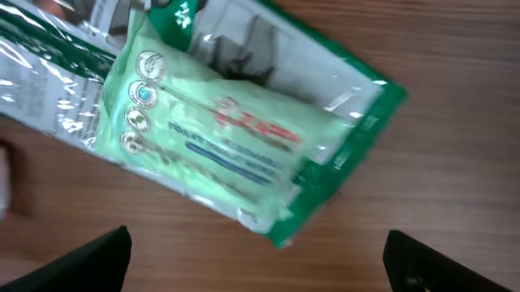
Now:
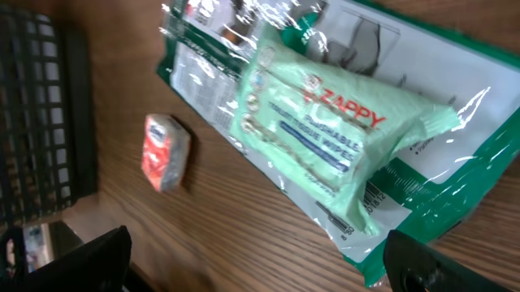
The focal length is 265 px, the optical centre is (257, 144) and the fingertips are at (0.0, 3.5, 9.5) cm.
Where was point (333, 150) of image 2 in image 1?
[259, 170]
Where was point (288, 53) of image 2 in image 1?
[183, 62]
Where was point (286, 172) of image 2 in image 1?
[204, 191]
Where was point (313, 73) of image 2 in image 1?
[226, 94]
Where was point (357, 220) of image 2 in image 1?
[274, 214]
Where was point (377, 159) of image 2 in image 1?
[294, 170]
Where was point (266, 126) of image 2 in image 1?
[162, 146]
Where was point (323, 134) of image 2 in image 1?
[247, 157]
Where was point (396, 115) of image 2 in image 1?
[311, 134]
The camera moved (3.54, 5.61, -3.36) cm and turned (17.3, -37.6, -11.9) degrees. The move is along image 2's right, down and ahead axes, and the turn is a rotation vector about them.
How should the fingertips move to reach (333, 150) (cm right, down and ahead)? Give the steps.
Match in image 1: (259, 170)
Lens distortion: small
Without the rotation = (259, 170) rotated by (-17.3, 37.6, 11.9) degrees = (456, 302)
Parallax in y = 302 - 150 = 152 px
Pixels from centre = 302 - 144 = 158 px
Depth = (focal length × move down - pixels from centre × move ahead) / parallax = (265 × 5.61 - 158 × (-3.36)) / 152 = (1486.65 - (-530.88)) / 152 = 2017.53 / 152 = 13.3 cm
Right of the camera = (x - centre x) × depth / focal length = (333 - 257) × 13.3 / 265 = 3.8 cm
Down from the camera = (y - centre y) × depth / focal length = (150 - 144) × 13.3 / 265 = 0.3 cm
From the fingertips = (right, down, depth) - fingertips = (3.8, 0.3, 13.3) - (0.0, 3.5, 9.5) = (3.8, -3.2, 3.8) cm
Between the fingers? no
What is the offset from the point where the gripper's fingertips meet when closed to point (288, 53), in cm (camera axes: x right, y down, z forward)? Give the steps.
Match in image 1: (183, 62)
Lens distortion: small
Without the rotation = (183, 62) rotated by (-17.3, 37.6, 11.9) degrees = (374, 150)
Parallax in y = 150 - 53 = 97 px
Pixels from centre = 150 - 144 = 6 px
Depth = (focal length × move down - pixels from centre × move ahead) / parallax = (265 × 5.61 - 6 × (-3.36)) / 97 = (1486.65 - (-20.16)) / 97 = 1506.81 / 97 = 15.5 cm
Right of the camera = (x - centre x) × depth / focal length = (288 - 257) × 15.5 / 265 = 1.8 cm
Down from the camera = (y - centre y) × depth / focal length = (53 - 144) × 15.5 / 265 = -5.3 cm
From the fingertips = (right, down, depth) - fingertips = (1.8, -5.3, 15.5) - (0.0, 3.5, 9.5) = (1.8, -8.8, 6.0) cm
Between the fingers? no
